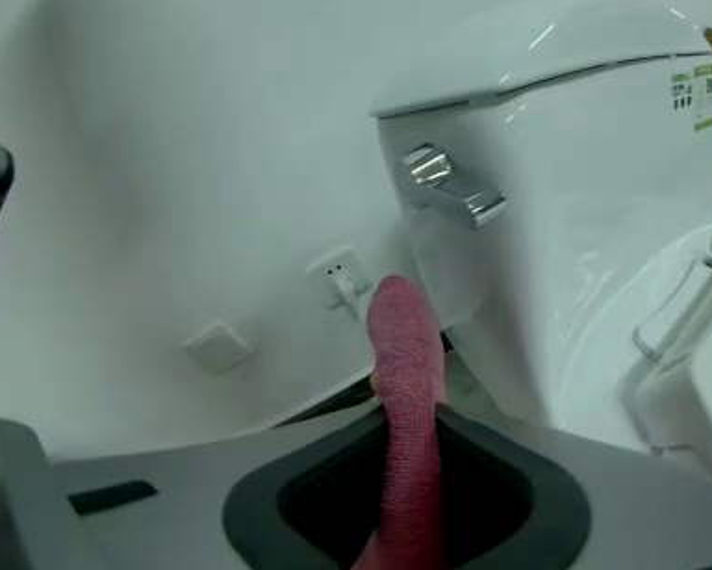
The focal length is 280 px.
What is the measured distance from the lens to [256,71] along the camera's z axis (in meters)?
0.292

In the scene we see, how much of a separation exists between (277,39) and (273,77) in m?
0.047

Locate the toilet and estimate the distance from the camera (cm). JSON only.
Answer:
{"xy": [597, 158], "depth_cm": 12.3}

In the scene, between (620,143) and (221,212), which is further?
(221,212)

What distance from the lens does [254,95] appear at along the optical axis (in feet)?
1.011

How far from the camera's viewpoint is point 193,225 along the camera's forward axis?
1.243 ft

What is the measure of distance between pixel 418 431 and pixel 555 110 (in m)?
0.161

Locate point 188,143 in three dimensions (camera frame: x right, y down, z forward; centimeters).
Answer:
(-22.1, -17.3, 32.0)

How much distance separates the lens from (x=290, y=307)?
1.601 feet

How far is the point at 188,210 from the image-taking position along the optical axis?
0.366 metres

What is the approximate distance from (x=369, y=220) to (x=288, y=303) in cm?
19.6

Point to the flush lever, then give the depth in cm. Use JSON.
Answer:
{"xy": [447, 182], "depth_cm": 14.0}

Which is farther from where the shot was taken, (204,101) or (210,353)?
(210,353)

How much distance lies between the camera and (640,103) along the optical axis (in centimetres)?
11.2

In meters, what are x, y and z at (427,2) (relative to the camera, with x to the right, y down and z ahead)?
(0.079, -0.388, 0.272)

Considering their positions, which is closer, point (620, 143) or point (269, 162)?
point (620, 143)

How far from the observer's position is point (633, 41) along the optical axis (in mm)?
93

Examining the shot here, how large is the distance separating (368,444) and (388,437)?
0.012 metres

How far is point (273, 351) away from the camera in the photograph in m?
0.532
